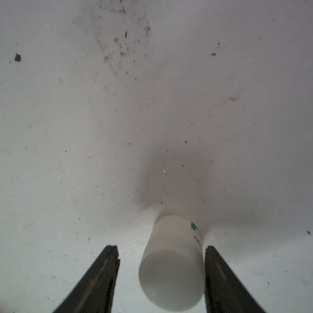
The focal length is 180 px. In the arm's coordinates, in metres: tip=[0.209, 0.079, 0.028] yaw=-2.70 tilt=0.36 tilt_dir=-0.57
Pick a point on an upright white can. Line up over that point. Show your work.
Upright white can: pixel (172, 270)
Spot straight below the gripper: (156, 255)
Error right in the picture ≈ 0.009 m
Error up in the picture ≈ 0.003 m
Picture right, in the arm's axes = (cos(yaw), sin(yaw)) = (cos(-2.70), sin(-2.70)) = (-0.904, -0.427)
Picture up, in the arm's axes = (-sin(yaw), cos(yaw)) = (0.427, -0.904)
Move = error right * picture right + error up * picture up = 0.009 * (-0.904, -0.427) + 0.003 * (0.427, -0.904) = (-0.007, -0.007) m
Target = tip + move = (0.209, 0.079) + (-0.007, -0.007) = (0.202, 0.072) m
Length of the move = sqrt((-0.007)^2 + (-0.007)^2) = 0.010 m
Lined up already (within 0.02 m)? 0.010 < 0.02, so yes
